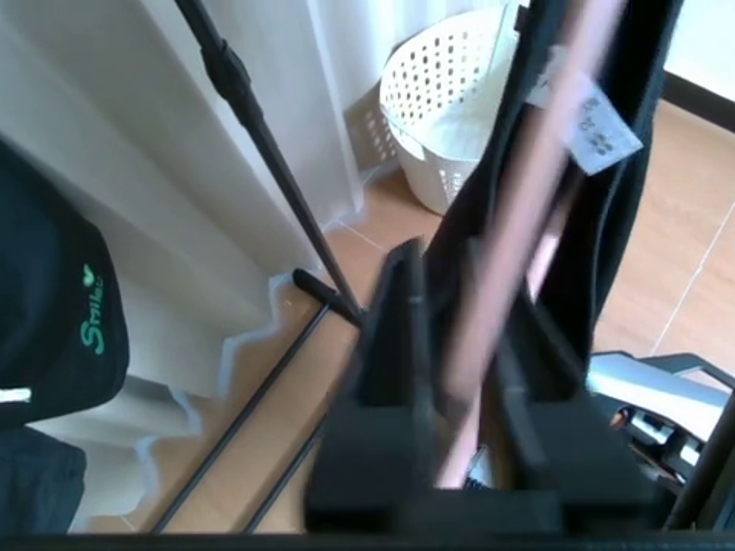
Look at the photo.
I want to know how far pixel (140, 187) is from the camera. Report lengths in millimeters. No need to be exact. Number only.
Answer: 692
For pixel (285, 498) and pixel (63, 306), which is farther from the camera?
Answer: pixel (285, 498)
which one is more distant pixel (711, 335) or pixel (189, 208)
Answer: pixel (711, 335)
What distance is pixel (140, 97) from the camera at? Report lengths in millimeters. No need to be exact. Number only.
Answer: 605
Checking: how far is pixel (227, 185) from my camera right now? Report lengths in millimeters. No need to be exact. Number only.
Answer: 848
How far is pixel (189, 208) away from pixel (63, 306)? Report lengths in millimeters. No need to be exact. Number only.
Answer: 347
